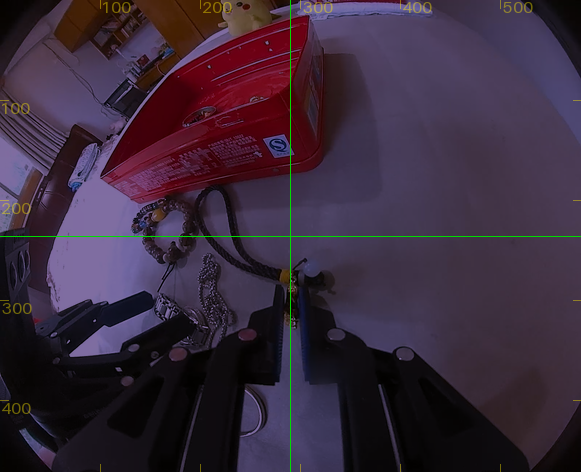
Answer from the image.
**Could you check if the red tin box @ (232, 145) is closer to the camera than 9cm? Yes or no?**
No

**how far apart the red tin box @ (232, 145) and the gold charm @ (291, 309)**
11.2cm

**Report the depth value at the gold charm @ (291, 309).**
12.0cm

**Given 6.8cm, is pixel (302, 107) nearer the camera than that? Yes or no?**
No

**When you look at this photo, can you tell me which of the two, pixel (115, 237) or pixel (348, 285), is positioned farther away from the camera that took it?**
Pixel (115, 237)

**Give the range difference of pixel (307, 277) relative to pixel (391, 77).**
-4.8cm

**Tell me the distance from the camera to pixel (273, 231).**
15.1cm

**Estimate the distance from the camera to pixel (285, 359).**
11.6cm

